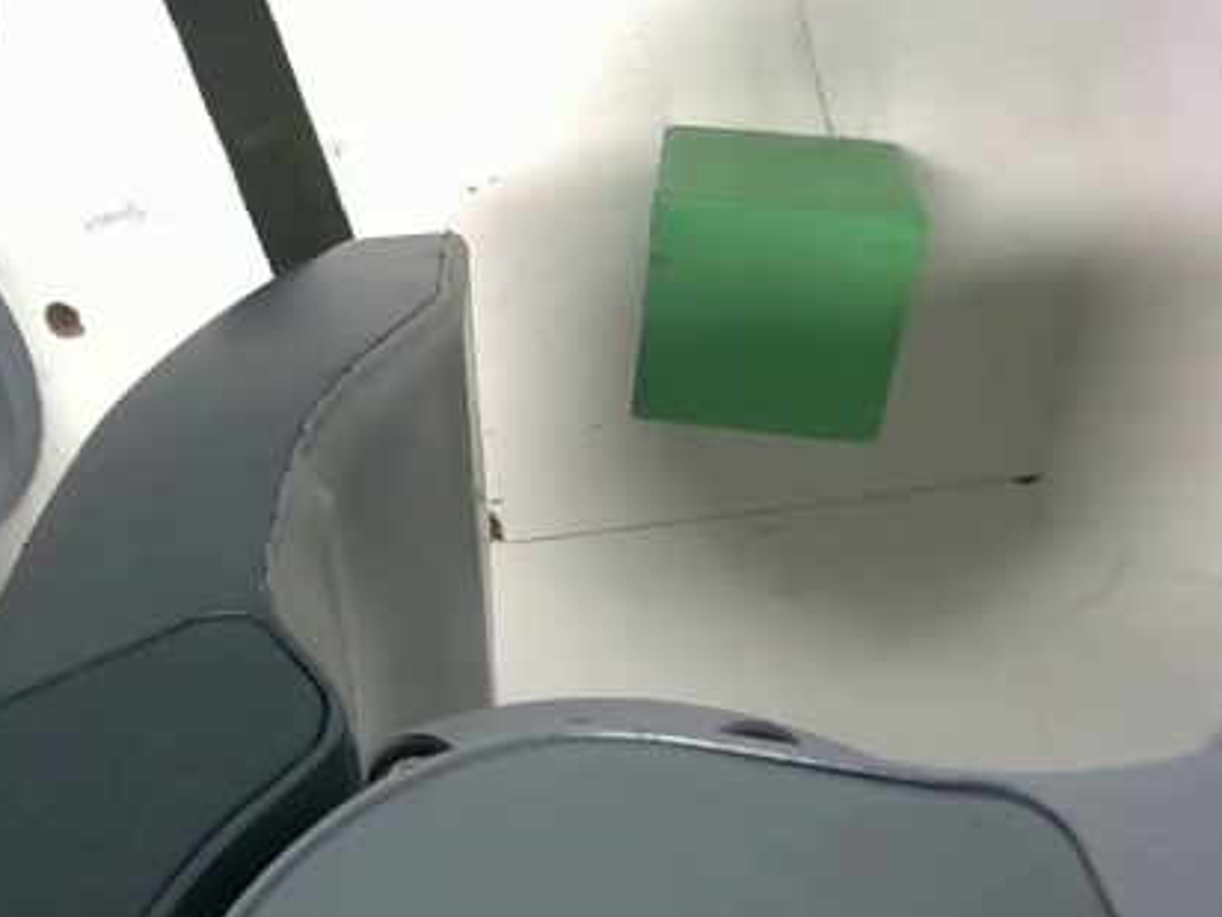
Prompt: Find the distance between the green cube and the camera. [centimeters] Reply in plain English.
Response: 17.4 cm.

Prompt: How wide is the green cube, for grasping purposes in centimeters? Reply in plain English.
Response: Best guess: 3.9 cm.

